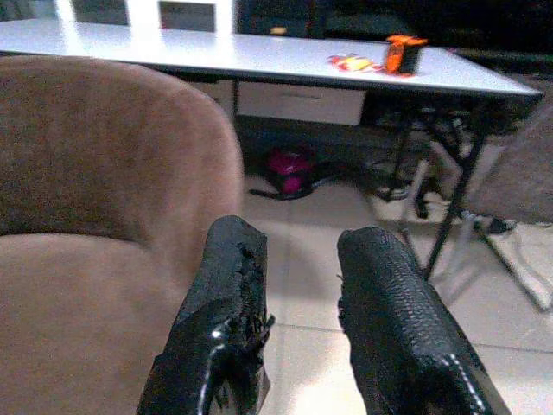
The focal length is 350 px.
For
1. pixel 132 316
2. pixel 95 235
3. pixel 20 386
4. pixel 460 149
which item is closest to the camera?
pixel 20 386

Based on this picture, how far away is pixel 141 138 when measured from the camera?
706mm

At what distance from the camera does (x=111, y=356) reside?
1.792ft

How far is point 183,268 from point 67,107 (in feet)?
1.450

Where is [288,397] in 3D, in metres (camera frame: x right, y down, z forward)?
(0.029, 0.498, 0.910)

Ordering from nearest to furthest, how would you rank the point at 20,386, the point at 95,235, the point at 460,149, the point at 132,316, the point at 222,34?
the point at 20,386 < the point at 132,316 < the point at 95,235 < the point at 460,149 < the point at 222,34

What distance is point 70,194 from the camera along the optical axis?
757mm

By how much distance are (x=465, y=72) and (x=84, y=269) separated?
3.517 feet

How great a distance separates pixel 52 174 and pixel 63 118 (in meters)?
0.121

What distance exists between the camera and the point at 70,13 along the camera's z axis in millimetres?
1403

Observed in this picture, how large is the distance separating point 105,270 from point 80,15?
121.2 cm

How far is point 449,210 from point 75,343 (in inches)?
38.67

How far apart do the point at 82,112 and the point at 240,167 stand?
0.388m

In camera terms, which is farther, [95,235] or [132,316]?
[95,235]

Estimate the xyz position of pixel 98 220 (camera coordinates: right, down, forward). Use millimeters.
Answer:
(-400, 34, 781)

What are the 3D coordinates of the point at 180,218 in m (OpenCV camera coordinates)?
(-0.163, 0.022, 0.589)

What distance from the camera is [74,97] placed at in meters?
0.732

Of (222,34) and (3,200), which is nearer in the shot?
(3,200)

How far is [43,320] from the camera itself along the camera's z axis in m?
0.584

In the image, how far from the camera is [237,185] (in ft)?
1.872

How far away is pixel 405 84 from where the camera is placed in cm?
82.5

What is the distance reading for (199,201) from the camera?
0.566 meters

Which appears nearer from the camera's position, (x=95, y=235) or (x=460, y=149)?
(x=95, y=235)
